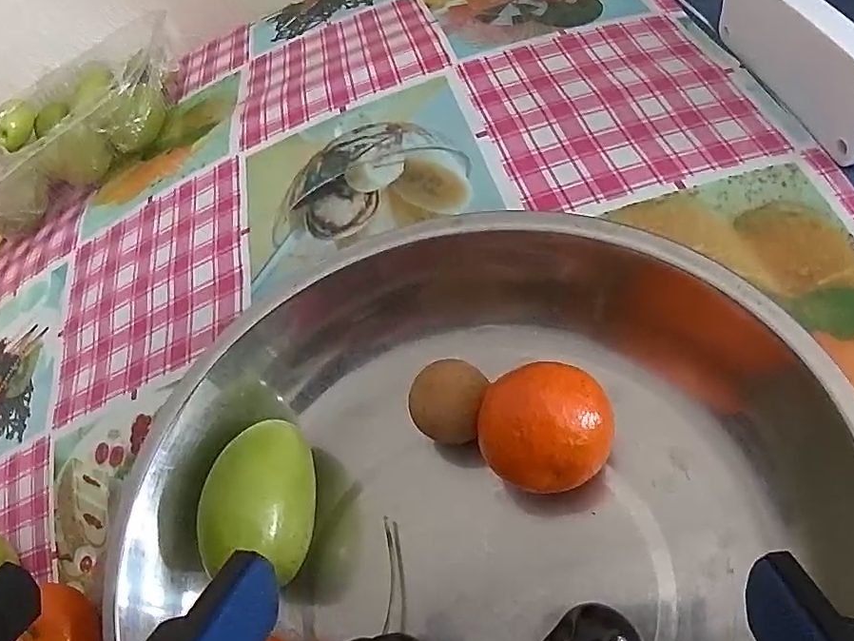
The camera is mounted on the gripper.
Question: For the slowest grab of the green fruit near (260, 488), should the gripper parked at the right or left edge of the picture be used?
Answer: right

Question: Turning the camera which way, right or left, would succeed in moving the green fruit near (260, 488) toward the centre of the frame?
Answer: left

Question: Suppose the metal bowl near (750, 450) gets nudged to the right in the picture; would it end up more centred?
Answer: no

